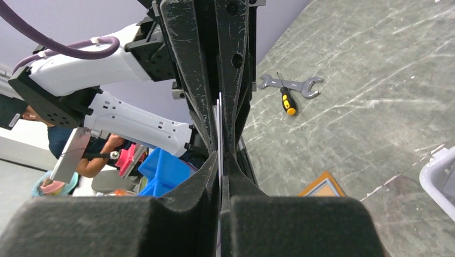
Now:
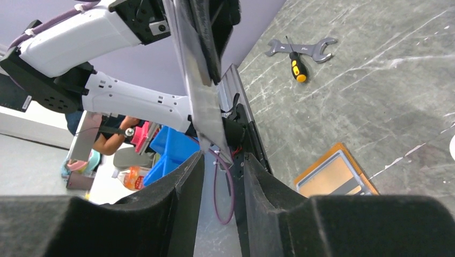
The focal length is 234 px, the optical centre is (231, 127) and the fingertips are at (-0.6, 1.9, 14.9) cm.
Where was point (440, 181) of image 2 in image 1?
[413, 208]
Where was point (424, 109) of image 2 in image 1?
[398, 144]
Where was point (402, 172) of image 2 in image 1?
[382, 199]
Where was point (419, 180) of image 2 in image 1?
[397, 207]
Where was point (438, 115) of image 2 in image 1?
[409, 150]
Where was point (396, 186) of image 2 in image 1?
[377, 212]
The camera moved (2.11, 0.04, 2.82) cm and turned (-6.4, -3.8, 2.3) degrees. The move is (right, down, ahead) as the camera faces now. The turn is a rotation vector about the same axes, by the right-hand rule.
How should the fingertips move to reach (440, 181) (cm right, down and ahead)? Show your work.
In image 1: (413, 208)
Lens distortion: small
Without the rotation = (413, 208) rotated by (6.4, 3.8, -2.3) degrees = (436, 176)
Disparity in y = 176 − 181 = -5 px, too small to triangulate
Estimated depth ≈ 23.5 cm
Right of the camera ≈ 21.3 cm
Down from the camera ≈ 5.5 cm
From the fingertips = (right, down, depth) − fingertips = (21.3, 5.5, 23.5) − (-0.6, 1.9, 14.9) = (21.9, 3.6, 8.6) cm
If I closed now, would that point be between the fingertips? no
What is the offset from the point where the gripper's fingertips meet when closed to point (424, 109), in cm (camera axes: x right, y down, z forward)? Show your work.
In image 1: (398, 144)
Lens distortion: small
Without the rotation = (398, 144) rotated by (6.4, 3.8, -2.3) degrees = (423, 111)
Disparity in y = 111 − 109 = 2 px, too small to triangulate
Estimated depth ≈ 26.8 cm
Right of the camera ≈ 22.5 cm
Down from the camera ≈ -2.1 cm
From the fingertips = (right, down, depth) − fingertips = (22.5, -2.1, 26.8) − (-0.6, 1.9, 14.9) = (23.1, -4.0, 11.9) cm
If I closed now, would that point be between the fingertips? no
